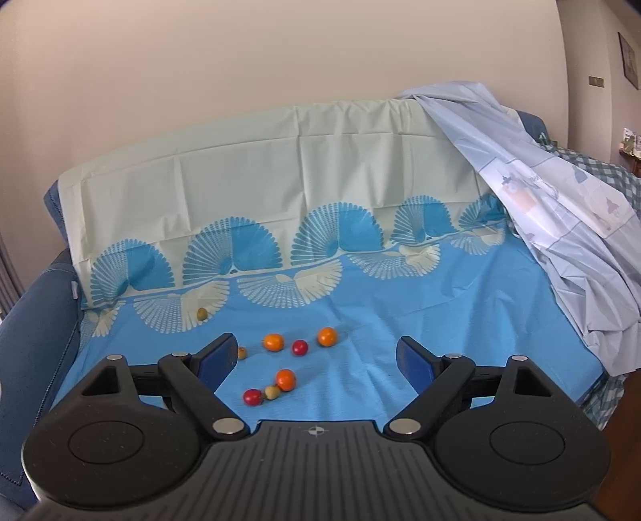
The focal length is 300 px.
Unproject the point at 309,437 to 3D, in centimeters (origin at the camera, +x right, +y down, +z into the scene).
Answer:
(-0.2, 3.4, 5.4)

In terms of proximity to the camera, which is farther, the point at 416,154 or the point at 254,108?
the point at 416,154

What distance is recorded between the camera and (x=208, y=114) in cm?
71.4

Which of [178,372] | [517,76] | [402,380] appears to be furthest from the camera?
[517,76]

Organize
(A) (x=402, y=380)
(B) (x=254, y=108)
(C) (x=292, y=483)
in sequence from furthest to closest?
1. (B) (x=254, y=108)
2. (A) (x=402, y=380)
3. (C) (x=292, y=483)

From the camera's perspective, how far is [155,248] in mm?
680

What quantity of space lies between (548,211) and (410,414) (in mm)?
870

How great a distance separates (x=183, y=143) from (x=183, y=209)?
0.168 meters

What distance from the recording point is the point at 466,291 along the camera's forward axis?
2.061ft

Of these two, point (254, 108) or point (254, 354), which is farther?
point (254, 108)

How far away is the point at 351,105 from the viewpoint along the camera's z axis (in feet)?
2.406

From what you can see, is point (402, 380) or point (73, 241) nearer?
point (402, 380)

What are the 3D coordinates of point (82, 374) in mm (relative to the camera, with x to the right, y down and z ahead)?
(-515, 229, 476)

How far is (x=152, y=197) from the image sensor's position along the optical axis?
2.159 feet

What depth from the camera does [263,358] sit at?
536 millimetres

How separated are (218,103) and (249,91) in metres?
0.094

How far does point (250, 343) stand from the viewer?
22.58 inches

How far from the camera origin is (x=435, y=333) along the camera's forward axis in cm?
54.0

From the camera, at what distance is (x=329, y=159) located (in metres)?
0.754

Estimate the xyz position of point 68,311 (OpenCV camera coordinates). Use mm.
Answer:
(-644, 110, 568)

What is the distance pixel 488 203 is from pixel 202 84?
3.219 ft

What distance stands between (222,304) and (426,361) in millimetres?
642

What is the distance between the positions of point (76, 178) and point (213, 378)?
0.831m
